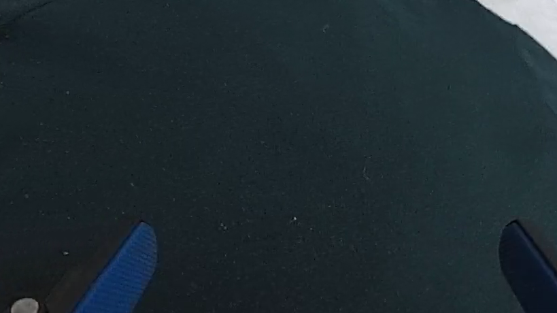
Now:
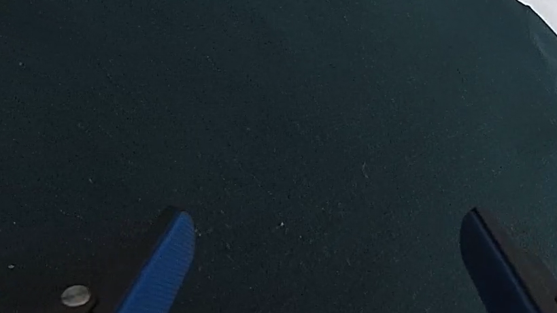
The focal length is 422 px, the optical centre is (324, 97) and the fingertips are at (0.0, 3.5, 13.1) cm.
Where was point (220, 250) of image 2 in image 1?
[242, 240]
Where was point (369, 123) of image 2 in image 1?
[367, 134]
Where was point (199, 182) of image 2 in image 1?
[223, 184]
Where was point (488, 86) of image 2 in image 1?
[476, 97]
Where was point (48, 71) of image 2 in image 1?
[91, 97]
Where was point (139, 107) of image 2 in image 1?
[169, 125]
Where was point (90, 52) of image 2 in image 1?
[126, 81]
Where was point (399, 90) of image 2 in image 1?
[392, 105]
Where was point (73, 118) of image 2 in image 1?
[114, 134]
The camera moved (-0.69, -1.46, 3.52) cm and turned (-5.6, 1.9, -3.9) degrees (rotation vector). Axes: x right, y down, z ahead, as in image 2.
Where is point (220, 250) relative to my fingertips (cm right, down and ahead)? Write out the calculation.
Same point in image 1: (242, 240)
Lens distortion: large, but it mostly cancels out here
Corrected for the turn = (242, 240) rotated by (5.6, -1.9, 3.9) degrees = (222, 190)
Disparity in y = 190 - 250 = -60 px
Pixels from centre = 190 - 97 = 93 px
Depth = (focal length * move down - pixels from centre * move ahead) / disparity = (422 * (-1.46) - 93 * 3.52) / (-60) = (-616.12 - 327.36) / (-60) = -943.48 / (-60) = 15.7 cm
Right of the camera: about -4.1 cm
Down from the camera: about 6.1 cm
From the fingertips = (right, down, depth) - fingertips = (-4.1, 6.1, 15.7) - (0.0, 3.5, 13.1) = (-4.1, 2.6, 2.6) cm
If I closed now, would that point be between the fingertips? no
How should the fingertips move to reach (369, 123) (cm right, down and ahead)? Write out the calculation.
Same point in image 1: (367, 134)
Lens distortion: small
Corrected for the turn = (367, 134) rotated by (5.6, -1.9, 3.9) degrees = (352, 95)
Disparity in y = 95 - 123 = -28 px
Pixels from centre = 95 - 97 = -2 px
Depth = (focal length * move down - pixels from centre * move ahead) / disparity = (422 * (-1.46) - (-2) * 3.52) / (-28) = (-616.12 - (-7.04)) / (-28) = -609.08 / (-28) = 21.8 cm
Right of the camera = (x - centre x) * depth / focal length = (369 - 324) * 21.8 / 422 = 2.3 cm
Down from the camera = (y - centre y) * depth / focal length = (123 - 97) * 21.8 / 422 = 1.3 cm
From the fingertips = (right, down, depth) - fingertips = (2.3, 1.3, 21.8) - (0.0, 3.5, 13.1) = (2.3, -2.2, 8.7) cm
If I closed now, would that point be between the fingertips? no
